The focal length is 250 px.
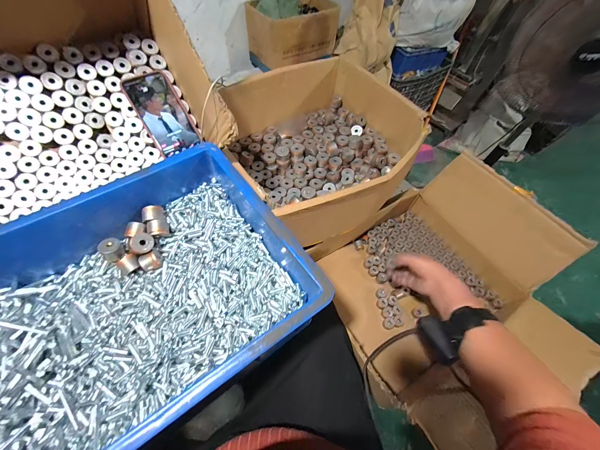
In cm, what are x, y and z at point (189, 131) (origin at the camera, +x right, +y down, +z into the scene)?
(-21.1, -17.8, 48.3)

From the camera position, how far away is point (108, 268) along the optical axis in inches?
14.82

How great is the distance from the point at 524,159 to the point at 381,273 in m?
2.135

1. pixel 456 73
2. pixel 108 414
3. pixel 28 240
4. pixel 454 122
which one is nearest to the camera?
pixel 108 414

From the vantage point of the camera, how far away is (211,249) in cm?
38.3

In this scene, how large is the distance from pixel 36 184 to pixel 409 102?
76.6 centimetres

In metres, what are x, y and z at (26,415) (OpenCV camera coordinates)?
(-0.297, 0.207, 0.276)

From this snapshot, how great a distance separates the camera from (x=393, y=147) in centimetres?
69.8

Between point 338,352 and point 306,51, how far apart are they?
1230mm

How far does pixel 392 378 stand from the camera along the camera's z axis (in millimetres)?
543

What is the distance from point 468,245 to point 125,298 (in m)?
0.775

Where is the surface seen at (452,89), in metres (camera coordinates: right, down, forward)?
(1.107, -0.984, 1.839)

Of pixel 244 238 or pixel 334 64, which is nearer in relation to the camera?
pixel 244 238

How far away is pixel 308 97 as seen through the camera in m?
0.763

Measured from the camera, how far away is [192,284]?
14.22 inches

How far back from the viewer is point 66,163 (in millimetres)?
442

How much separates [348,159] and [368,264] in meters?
0.291

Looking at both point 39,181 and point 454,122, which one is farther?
point 454,122

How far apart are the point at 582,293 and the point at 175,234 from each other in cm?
198.5

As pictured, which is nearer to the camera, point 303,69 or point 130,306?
point 130,306

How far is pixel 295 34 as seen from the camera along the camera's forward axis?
41.41 inches

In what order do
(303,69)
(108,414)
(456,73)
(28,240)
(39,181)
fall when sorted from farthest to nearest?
(456,73)
(303,69)
(39,181)
(28,240)
(108,414)

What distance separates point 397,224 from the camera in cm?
74.8
